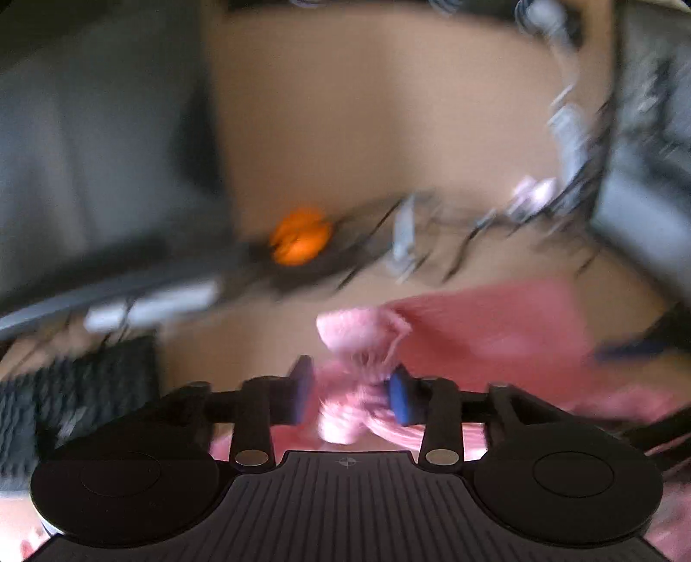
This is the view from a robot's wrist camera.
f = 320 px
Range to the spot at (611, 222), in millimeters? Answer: The camera is 369mm from the spot at (611, 222).
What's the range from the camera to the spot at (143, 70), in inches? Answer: About 5.8in.
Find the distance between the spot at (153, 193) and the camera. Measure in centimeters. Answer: 19.6cm.
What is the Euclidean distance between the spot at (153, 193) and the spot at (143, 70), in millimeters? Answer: Roughly 92mm in a straight line.
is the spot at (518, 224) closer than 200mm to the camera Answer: nope
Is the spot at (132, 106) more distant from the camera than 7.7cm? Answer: yep
